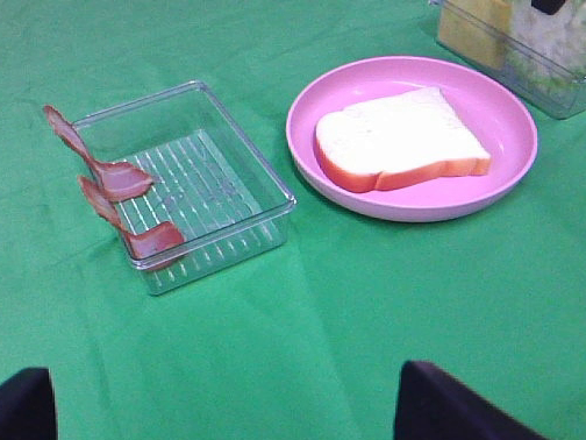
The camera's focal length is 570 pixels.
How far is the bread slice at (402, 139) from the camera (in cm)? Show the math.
True span ≈ 13.1 cm
Edges: (316, 154), (467, 128)
Span in the image = √((467 − 316)² + (154 − 128)²) = 153 px
Depth = focal length × true span / span in the image = 570 × 13.1 / 153 = 48.8 cm
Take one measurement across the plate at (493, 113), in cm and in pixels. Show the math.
True span ≈ 20.6 cm
Edges: (287, 139), (536, 139)
Span in the image = 536 − 287 = 249 px
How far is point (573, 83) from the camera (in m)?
0.514
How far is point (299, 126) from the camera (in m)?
0.533
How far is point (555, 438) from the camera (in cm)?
35.4
